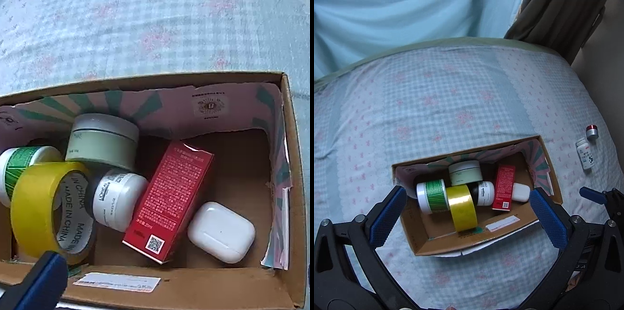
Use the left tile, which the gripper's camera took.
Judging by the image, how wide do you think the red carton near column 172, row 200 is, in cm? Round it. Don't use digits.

four centimetres

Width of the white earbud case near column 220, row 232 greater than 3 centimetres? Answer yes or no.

yes

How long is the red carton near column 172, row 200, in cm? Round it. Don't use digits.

ten centimetres

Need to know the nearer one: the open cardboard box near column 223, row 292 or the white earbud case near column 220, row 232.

the open cardboard box

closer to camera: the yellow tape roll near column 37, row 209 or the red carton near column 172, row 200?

the yellow tape roll

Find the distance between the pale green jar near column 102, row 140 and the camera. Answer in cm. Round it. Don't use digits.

twenty-three centimetres

